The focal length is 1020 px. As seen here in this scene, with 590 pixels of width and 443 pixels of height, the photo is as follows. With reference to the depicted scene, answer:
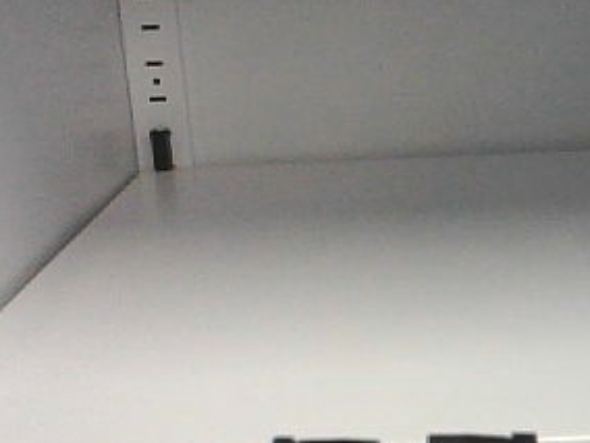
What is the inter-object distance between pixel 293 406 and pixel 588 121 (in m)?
0.36

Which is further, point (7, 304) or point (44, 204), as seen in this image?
point (44, 204)

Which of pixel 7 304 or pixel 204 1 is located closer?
pixel 7 304

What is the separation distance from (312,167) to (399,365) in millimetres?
286

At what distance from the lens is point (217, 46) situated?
57.5 cm

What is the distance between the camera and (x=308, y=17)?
56.9cm

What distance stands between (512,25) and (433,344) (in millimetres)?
308

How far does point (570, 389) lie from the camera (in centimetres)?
26.4

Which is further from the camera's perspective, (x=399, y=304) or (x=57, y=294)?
(x=57, y=294)

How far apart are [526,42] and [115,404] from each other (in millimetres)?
364

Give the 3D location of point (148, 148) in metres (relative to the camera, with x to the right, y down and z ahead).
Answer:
(-0.081, -0.041, 0.588)

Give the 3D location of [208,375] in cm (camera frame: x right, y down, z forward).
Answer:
(-2.4, 4.4, 29.5)

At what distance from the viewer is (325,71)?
575 mm

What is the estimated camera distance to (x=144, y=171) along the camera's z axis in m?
0.59

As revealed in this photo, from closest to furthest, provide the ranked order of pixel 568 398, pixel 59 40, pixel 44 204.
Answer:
pixel 568 398 < pixel 44 204 < pixel 59 40

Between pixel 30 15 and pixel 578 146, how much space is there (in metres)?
0.31

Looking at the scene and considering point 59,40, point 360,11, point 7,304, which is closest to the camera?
point 7,304

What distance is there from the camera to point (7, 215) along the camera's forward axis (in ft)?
1.24

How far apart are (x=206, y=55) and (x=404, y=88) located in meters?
0.11

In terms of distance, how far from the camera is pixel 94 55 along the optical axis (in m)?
0.52

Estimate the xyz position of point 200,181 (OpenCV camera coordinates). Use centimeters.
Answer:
(-4.9, -2.1, 55.0)

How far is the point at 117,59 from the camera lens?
1.849ft

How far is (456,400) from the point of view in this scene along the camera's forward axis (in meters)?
0.27
